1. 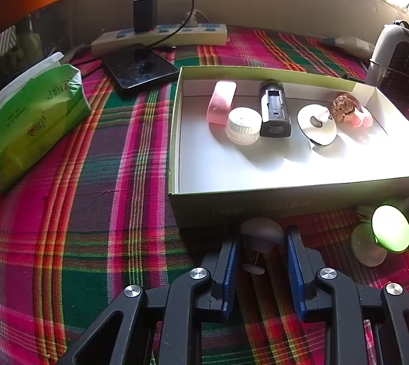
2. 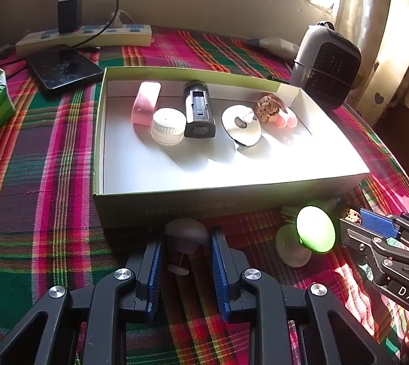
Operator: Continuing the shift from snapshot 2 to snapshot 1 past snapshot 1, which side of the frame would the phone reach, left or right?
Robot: Right.
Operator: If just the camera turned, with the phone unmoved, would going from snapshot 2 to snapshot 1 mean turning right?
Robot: No.
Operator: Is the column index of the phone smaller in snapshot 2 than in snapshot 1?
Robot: Yes.
